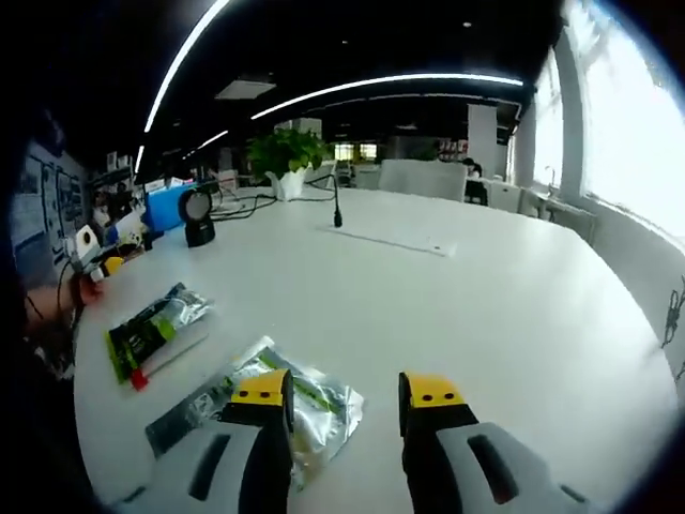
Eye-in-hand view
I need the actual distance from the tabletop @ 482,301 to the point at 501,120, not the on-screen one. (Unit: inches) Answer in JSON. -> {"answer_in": 239.7}
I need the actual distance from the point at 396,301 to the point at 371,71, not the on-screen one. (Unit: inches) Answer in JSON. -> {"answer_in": 174.4}
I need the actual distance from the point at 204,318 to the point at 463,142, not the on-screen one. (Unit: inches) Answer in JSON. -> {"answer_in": 231.1}
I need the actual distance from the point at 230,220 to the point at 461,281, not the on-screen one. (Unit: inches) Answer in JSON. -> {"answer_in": 27.3}
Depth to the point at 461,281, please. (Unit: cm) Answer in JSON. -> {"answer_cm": 29.1}
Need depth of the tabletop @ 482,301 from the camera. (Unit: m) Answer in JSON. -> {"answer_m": 0.245}
